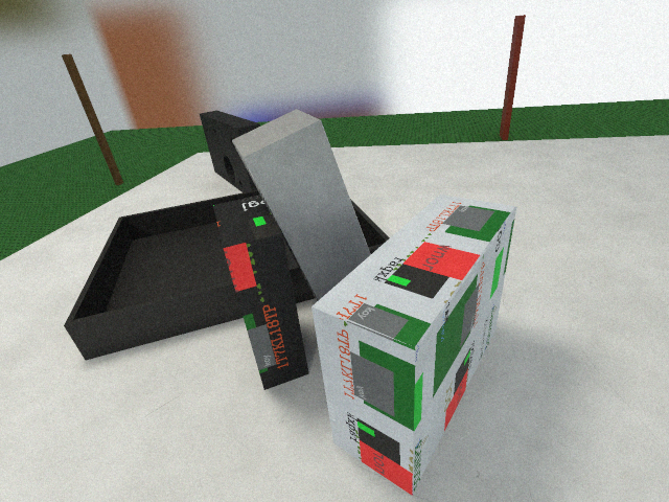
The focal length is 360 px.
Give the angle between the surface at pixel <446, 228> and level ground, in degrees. 0
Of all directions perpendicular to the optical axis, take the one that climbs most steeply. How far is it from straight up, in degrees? 30
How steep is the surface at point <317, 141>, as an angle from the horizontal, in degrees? 90
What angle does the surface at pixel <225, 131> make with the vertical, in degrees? 0
